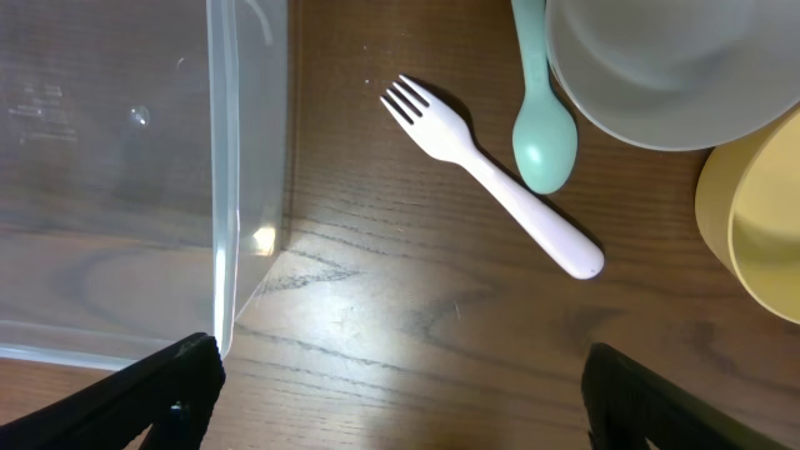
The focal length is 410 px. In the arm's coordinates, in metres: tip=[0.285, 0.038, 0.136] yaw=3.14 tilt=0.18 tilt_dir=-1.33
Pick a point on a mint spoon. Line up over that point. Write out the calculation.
Mint spoon: at (545, 133)
Where the gripper would land: (408, 218)
Gap right in the image ≈ 0.072 m
Gap up in the image ≈ 0.050 m
Image right, in the arm's axes = (cos(yaw), sin(yaw)) = (cos(3.14), sin(3.14)) = (-1.000, 0.002)
Image up, in the arm's axes = (-sin(yaw), cos(yaw)) = (-0.002, -1.000)
Move = gap right × image right + gap up × image up = 0.072 × (-1.000, 0.002) + 0.050 × (-0.002, -1.000) = (-0.072, -0.050) m
New position = tip + move = (0.285, 0.038) + (-0.072, -0.050) = (0.213, -0.012) m
Length of the move = √((-0.072)² + (-0.050)²) = 0.088 m
Lined up before moving (within 0.02 m)? 0.088 ≥ 0.02, so no
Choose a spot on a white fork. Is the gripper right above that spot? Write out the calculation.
White fork: at (438, 130)
Where the gripper would land: (408, 218)
Gap right in the image ≈ 0.015 m
Gap up in the image ≈ 0.051 m
Image right, in the arm's axes = (cos(yaw), sin(yaw)) = (cos(3.14), sin(3.14)) = (-1.000, 0.002)
Image up, in the arm's axes = (-sin(yaw), cos(yaw)) = (-0.002, -1.000)
Move = gap right × image right + gap up × image up = 0.015 × (-1.000, 0.002) + 0.051 × (-0.002, -1.000) = (-0.015, -0.051) m
New position = tip + move = (0.285, 0.038) + (-0.015, -0.051) = (0.270, -0.013) m
Length of the move = √((-0.015)² + (-0.051)²) = 0.053 m
Lined up (within 0.02 m)? 0.053 ≥ 0.02, so no
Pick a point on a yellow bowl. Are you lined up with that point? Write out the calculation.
Yellow bowl: at (743, 169)
Where the gripper would land: (408, 218)
Gap right in the image ≈ 0.149 m
Gap up in the image ≈ 0.036 m
Image right, in the arm's axes = (cos(yaw), sin(yaw)) = (cos(3.14), sin(3.14)) = (-1.000, 0.002)
Image up, in the arm's axes = (-sin(yaw), cos(yaw)) = (-0.002, -1.000)
Move = gap right × image right + gap up × image up = 0.149 × (-1.000, 0.002) + 0.036 × (-0.002, -1.000) = (-0.149, -0.036) m
New position = tip + move = (0.285, 0.038) + (-0.149, -0.036) = (0.136, 0.002) m
Length of the move = √((-0.149)² + (-0.036)²) = 0.153 m
Lined up (within 0.02 m)? 0.153 ≥ 0.02, so no
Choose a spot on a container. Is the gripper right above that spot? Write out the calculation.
Container: at (143, 88)
Where the gripper would land: (408, 218)
Gap right in the image ≈ -0.152 m
Gap up in the image ≈ 0.075 m
Image right, in the arm's axes = (cos(yaw), sin(yaw)) = (cos(3.14), sin(3.14)) = (-1.000, 0.002)
Image up, in the arm's axes = (-sin(yaw), cos(yaw)) = (-0.002, -1.000)
Move = gap right × image right + gap up × image up = -0.152 × (-1.000, 0.002) + 0.075 × (-0.002, -1.000) = (0.152, -0.075) m
New position = tip + move = (0.285, 0.038) + (0.152, -0.075) = (0.437, -0.037) m
Length of the move = √(0.152² + (-0.075)²) = 0.169 m
Lined up (within 0.02 m)? 0.169 ≥ 0.02, so no
